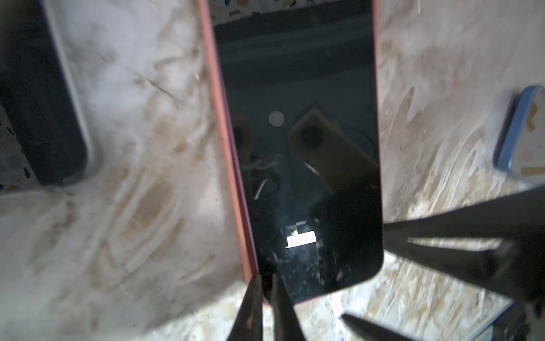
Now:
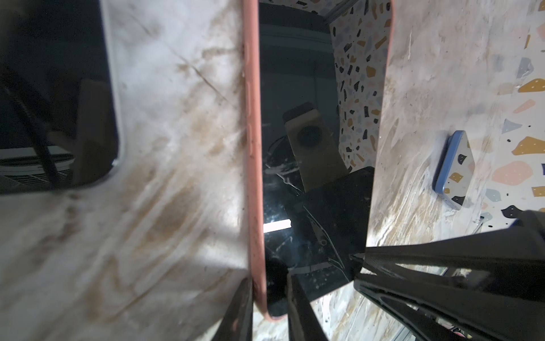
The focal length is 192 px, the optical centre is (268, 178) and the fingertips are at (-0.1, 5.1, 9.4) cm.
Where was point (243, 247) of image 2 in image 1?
[223, 235]
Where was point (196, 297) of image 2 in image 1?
[182, 278]
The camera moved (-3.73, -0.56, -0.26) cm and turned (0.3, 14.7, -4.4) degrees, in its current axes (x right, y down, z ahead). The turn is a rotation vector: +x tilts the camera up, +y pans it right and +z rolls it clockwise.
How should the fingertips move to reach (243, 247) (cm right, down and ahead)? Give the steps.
Match in image 1: (223, 235)
Lens distortion: small
With the camera's turn undone = (223, 235) rotated by (-0.3, -14.7, 4.4) degrees = (161, 236)
Disparity in x = 161 - 243 = -82 px
Pixels from centre = 161 - 268 = -107 px
Depth = (focal length * move right - pixels from centre * move ahead) / disparity = (192 * (-3.73) - (-107) * (-0.26)) / (-82) = (-716.16 - 27.82) / (-82) = -743.98 / (-82) = 9.1 cm
Right of the camera ~ -1.2 cm
Down from the camera ~ 3.0 cm
From the fingertips = (right, down, depth) - fingertips = (-1.2, 3.0, 9.1) - (-0.1, 5.1, 9.4) = (-1.1, -2.1, -0.3) cm
Is that point where the fingertips would close? no
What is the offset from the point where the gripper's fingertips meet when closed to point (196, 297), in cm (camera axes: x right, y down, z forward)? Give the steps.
Match in image 1: (182, 278)
Lens distortion: small
With the camera's turn undone = (182, 278) rotated by (-0.3, -14.7, 4.4) degrees = (104, 287)
Disparity in x = 104 - 196 = -92 px
Pixels from centre = 104 - 268 = -164 px
Depth = (focal length * move right - pixels from centre * move ahead) / disparity = (192 * (-3.73) - (-164) * (-0.26)) / (-92) = (-716.16 - 42.64) / (-92) = -758.8 / (-92) = 8.2 cm
Right of the camera ~ -3.1 cm
Down from the camera ~ 4.8 cm
From the fingertips = (right, down, depth) - fingertips = (-3.1, 4.8, 8.2) - (-0.1, 5.1, 9.4) = (-3.0, -0.3, -1.2) cm
Is that point where the fingertips would close? maybe
